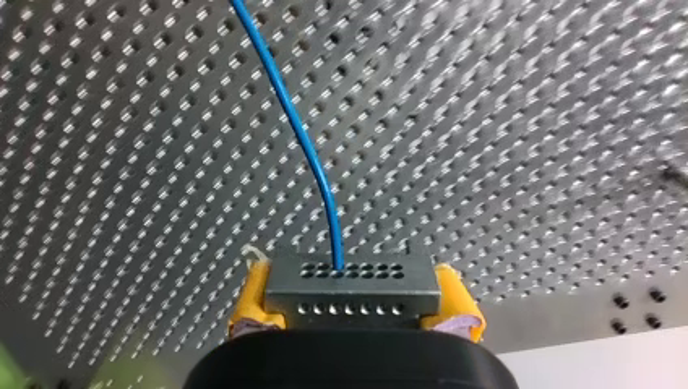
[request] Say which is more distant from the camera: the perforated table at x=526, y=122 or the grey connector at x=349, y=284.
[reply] perforated table
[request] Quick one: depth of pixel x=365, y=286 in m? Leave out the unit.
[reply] 0.114
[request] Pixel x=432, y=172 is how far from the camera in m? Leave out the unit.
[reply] 0.345
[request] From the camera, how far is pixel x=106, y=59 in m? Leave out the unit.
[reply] 0.300
